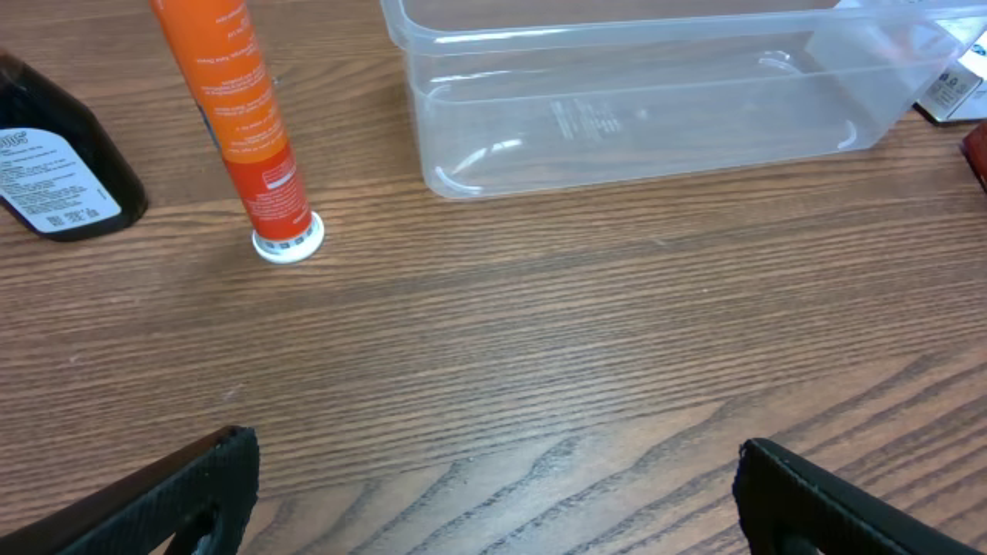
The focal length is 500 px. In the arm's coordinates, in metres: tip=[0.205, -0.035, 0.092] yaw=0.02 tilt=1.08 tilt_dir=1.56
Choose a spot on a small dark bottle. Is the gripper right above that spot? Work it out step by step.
Small dark bottle: pixel (73, 195)
Spot straight below the gripper: (473, 540)
Gap right in the picture ≈ -0.188 m
Gap up in the picture ≈ 0.135 m
Picture right, in the arm's axes = (cos(yaw), sin(yaw)) = (cos(0.02), sin(0.02)) = (1.000, 0.020)
Picture up, in the arm's axes = (-sin(yaw), cos(yaw)) = (-0.020, 1.000)
Move = gap right × picture right + gap up × picture up = -0.188 × (1.000, 0.020) + 0.135 × (-0.020, 1.000) = (-0.191, 0.131) m
Goal = tip + move = (0.205, -0.035) + (-0.191, 0.131) = (0.014, 0.096) m
Distance to move = √((-0.191)² + 0.131²) = 0.232 m
Lined up (within 0.02 m)? 0.232 ≥ 0.02, so no
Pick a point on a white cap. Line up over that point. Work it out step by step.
White cap: pixel (289, 252)
Spot straight below the gripper: (473, 540)
Gap right in the picture ≈ -0.093 m
Gap up in the picture ≈ 0.122 m
Picture right, in the arm's axes = (cos(yaw), sin(yaw)) = (cos(0.02), sin(0.02)) = (1.000, 0.020)
Picture up, in the arm's axes = (-sin(yaw), cos(yaw)) = (-0.020, 1.000)
Move = gap right × picture right + gap up × picture up = -0.093 × (1.000, 0.020) + 0.122 × (-0.020, 1.000) = (-0.095, 0.120) m
Goal = tip + move = (0.205, -0.035) + (-0.095, 0.120) = (0.110, 0.085) m
Distance to move = √((-0.095)² + 0.120²) = 0.153 m
Lined up already (within 0.02 m)? 0.153 ≥ 0.02, so no
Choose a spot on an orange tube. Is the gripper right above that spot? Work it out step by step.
Orange tube: pixel (207, 25)
Spot straight below the gripper: (473, 540)
Gap right in the picture ≈ -0.091 m
Gap up in the picture ≈ 0.126 m
Picture right, in the arm's axes = (cos(yaw), sin(yaw)) = (cos(0.02), sin(0.02)) = (1.000, 0.020)
Picture up, in the arm's axes = (-sin(yaw), cos(yaw)) = (-0.020, 1.000)
Move = gap right × picture right + gap up × picture up = -0.091 × (1.000, 0.020) + 0.126 × (-0.020, 1.000) = (-0.094, 0.124) m
Goal = tip + move = (0.205, -0.035) + (-0.094, 0.124) = (0.111, 0.089) m
Distance to move = √((-0.094)² + 0.124²) = 0.156 m
Lined up (within 0.02 m)? 0.156 ≥ 0.02, so no
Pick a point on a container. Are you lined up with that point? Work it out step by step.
Container: pixel (574, 91)
Spot straight below the gripper: (473, 540)
Gap right in the picture ≈ 0.037 m
Gap up in the picture ≈ 0.170 m
Picture right, in the arm's axes = (cos(yaw), sin(yaw)) = (cos(0.02), sin(0.02)) = (1.000, 0.020)
Picture up, in the arm's axes = (-sin(yaw), cos(yaw)) = (-0.020, 1.000)
Move = gap right × picture right + gap up × picture up = 0.037 × (1.000, 0.020) + 0.170 × (-0.020, 1.000) = (0.034, 0.171) m
Goal = tip + move = (0.205, -0.035) + (0.034, 0.171) = (0.239, 0.136) m
Distance to move = √(0.034² + 0.171²) = 0.174 m
Lined up (within 0.02 m)? 0.174 ≥ 0.02, so no
